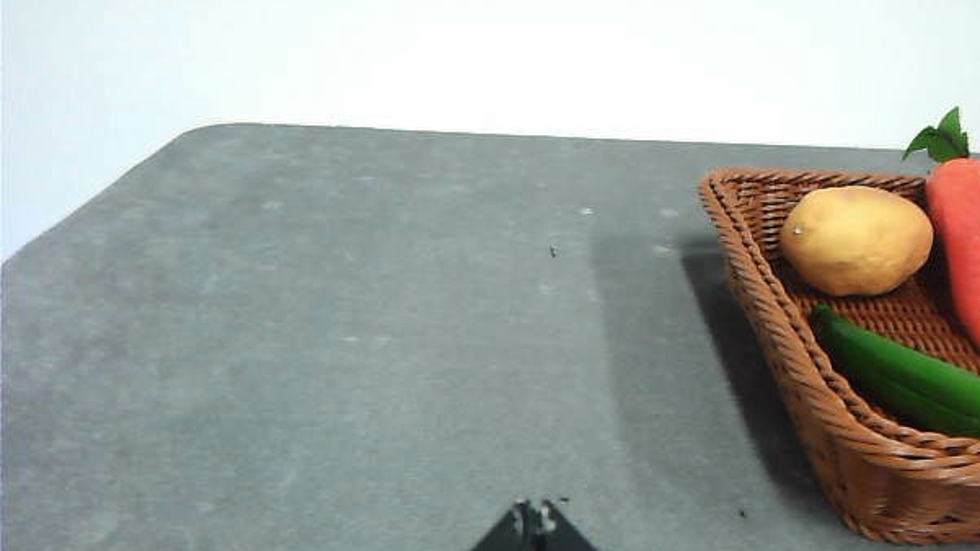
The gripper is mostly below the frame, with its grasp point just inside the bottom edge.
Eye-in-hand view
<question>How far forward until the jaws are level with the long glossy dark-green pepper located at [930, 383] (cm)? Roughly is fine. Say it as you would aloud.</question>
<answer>Eighteen centimetres</answer>
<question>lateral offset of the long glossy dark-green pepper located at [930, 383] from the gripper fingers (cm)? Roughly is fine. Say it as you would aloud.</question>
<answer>Seventeen centimetres right</answer>
